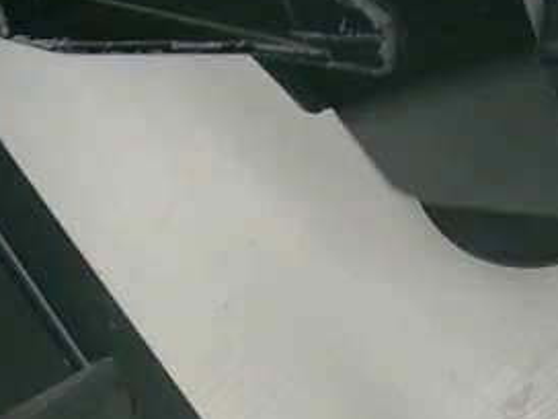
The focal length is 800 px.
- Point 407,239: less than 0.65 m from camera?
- Yes
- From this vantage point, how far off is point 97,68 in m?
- 0.464 m
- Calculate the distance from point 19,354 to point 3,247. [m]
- 0.063 m
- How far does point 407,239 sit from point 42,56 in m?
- 0.244 m
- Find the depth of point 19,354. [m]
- 0.422 m
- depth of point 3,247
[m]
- 0.452 m
